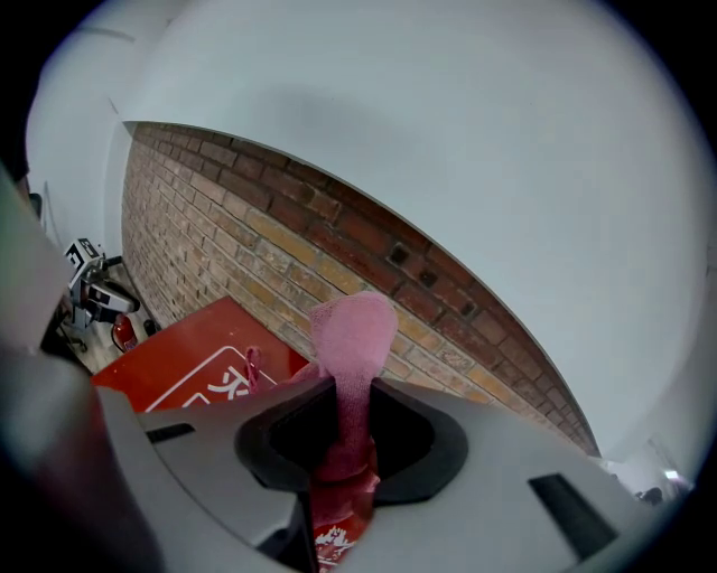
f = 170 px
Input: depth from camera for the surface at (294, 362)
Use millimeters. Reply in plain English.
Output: In camera coordinates, the surface at (294, 362) has a depth of 123 mm.
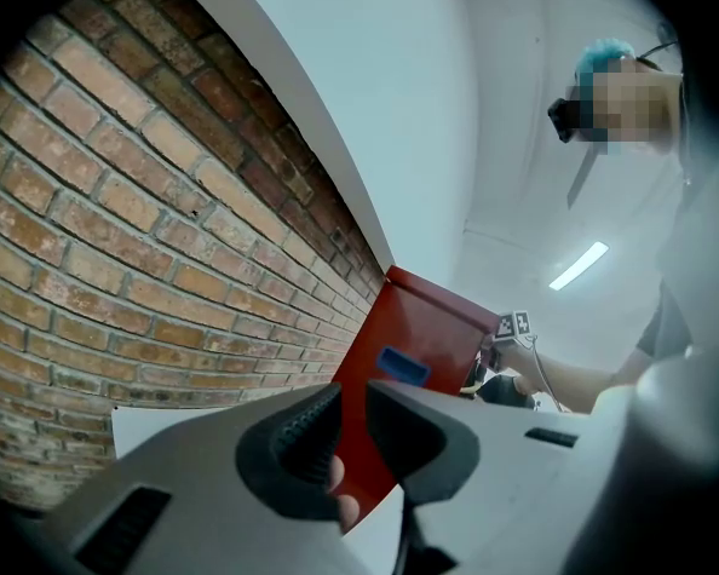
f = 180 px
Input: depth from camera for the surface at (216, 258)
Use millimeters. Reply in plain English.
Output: In camera coordinates, the surface at (216, 258) has a depth of 298 mm.
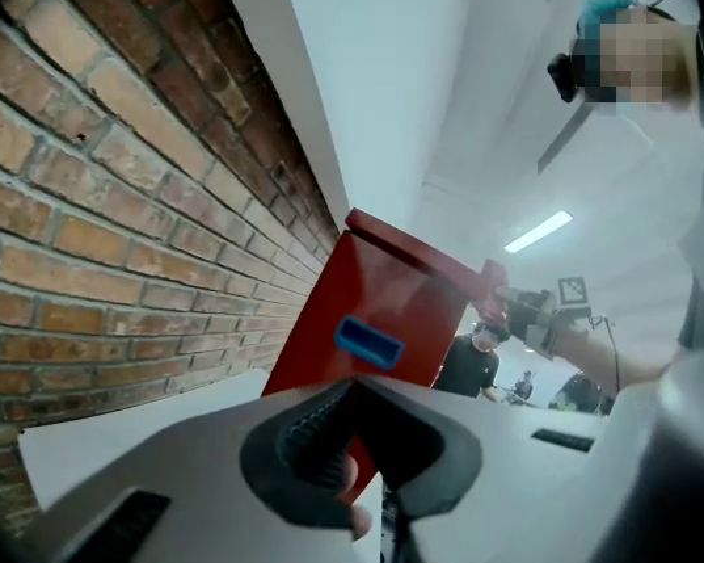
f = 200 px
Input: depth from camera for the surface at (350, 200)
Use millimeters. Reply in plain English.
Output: In camera coordinates, the surface at (350, 200) has a depth of 529 mm.
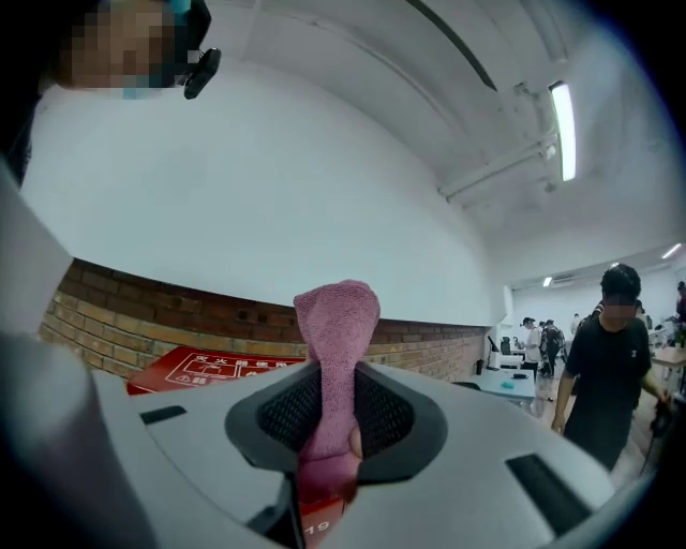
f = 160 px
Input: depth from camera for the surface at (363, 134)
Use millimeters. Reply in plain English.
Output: In camera coordinates, the surface at (363, 134) has a depth of 933 mm.
